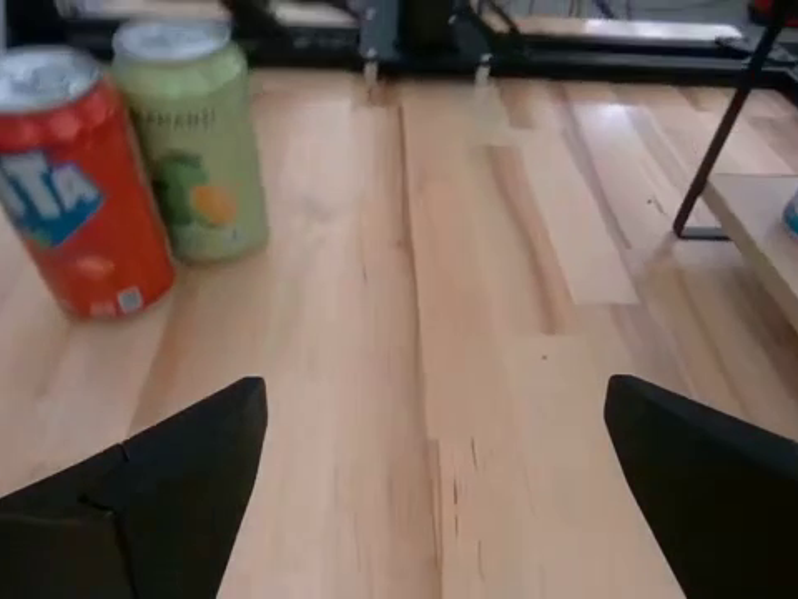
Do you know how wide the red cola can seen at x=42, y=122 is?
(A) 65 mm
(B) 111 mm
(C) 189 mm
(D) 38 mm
A
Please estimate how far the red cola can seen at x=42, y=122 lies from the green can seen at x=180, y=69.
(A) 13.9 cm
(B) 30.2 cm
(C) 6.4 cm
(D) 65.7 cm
C
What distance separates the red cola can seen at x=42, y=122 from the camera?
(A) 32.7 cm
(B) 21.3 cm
B
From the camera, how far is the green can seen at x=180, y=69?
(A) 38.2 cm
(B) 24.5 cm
B
